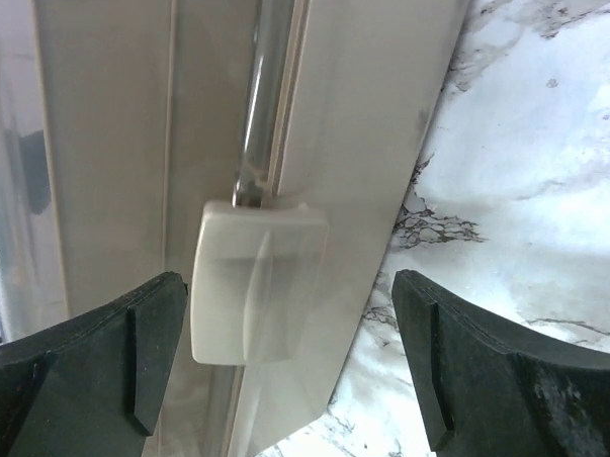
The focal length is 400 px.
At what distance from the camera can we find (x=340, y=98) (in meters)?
0.173

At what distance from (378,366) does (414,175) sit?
146 mm

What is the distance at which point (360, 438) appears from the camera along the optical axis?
32.6 cm

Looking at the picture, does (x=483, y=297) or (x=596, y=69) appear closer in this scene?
(x=596, y=69)

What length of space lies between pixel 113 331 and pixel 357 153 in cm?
14.0

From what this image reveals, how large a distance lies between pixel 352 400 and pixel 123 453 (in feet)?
0.862

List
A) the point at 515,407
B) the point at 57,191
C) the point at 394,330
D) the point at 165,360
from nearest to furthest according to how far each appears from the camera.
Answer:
1. the point at 515,407
2. the point at 165,360
3. the point at 57,191
4. the point at 394,330

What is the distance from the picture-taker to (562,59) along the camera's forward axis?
17.1cm

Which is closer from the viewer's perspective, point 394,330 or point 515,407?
point 515,407

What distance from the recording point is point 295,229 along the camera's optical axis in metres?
0.172

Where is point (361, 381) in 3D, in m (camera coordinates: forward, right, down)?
(0.317, 0.045, 0.123)

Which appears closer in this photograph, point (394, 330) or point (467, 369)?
point (467, 369)

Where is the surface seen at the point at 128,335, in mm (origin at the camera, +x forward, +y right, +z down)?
(100, -45, 27)

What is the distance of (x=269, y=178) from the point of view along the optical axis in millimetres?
173

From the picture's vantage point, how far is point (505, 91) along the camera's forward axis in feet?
0.635

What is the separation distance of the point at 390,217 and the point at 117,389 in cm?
18.8

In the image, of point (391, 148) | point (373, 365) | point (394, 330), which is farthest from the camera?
point (373, 365)

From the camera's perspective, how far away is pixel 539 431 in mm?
60

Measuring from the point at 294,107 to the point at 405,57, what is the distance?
65 millimetres

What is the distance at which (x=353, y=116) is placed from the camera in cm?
18.2

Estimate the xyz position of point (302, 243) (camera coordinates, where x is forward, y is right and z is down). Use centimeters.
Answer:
(17.9, -0.1, 0.7)

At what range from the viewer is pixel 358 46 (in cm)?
16.6

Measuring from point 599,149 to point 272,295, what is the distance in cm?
15.3
